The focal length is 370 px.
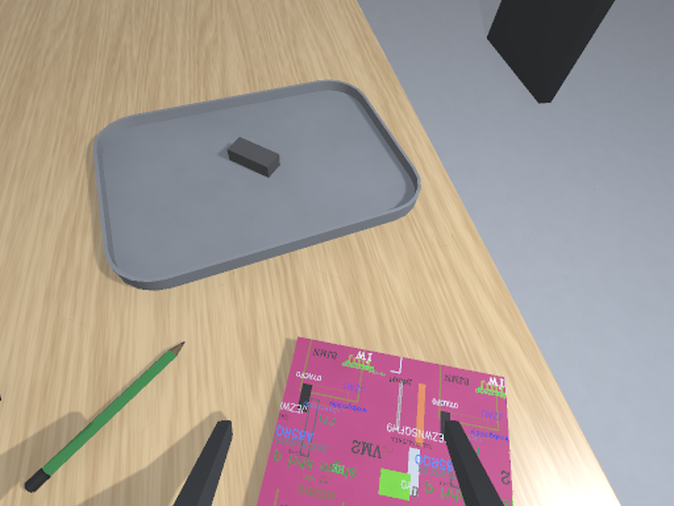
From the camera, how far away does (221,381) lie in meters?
0.253

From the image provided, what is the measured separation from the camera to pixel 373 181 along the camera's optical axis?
35.5 centimetres

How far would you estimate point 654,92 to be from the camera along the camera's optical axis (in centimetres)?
211.3

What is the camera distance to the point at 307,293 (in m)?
0.292

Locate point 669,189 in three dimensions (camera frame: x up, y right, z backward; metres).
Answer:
(0.291, 1.513, -1.707)

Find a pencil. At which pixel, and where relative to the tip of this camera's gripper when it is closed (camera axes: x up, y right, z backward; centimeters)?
(99, 422), offset (-3.9, -14.5, -9.1)

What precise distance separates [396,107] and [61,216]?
344mm

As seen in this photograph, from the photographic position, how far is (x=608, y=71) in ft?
7.214

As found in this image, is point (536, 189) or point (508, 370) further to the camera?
point (536, 189)

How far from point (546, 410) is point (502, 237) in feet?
4.435

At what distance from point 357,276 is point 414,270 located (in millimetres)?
48

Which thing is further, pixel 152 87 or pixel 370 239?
pixel 152 87

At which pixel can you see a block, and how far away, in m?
[253, 157], 0.342 m

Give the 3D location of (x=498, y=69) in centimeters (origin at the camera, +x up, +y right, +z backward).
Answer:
(104.7, 91.9, -213.7)

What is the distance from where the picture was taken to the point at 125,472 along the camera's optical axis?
0.222 m

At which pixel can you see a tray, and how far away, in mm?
(232, 206), 328 mm

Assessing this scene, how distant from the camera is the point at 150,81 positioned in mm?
417

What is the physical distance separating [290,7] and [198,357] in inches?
19.44

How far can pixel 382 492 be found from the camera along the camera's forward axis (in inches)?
8.51

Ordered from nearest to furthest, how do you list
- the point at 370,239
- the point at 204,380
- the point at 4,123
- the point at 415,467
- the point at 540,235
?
1. the point at 415,467
2. the point at 204,380
3. the point at 370,239
4. the point at 4,123
5. the point at 540,235
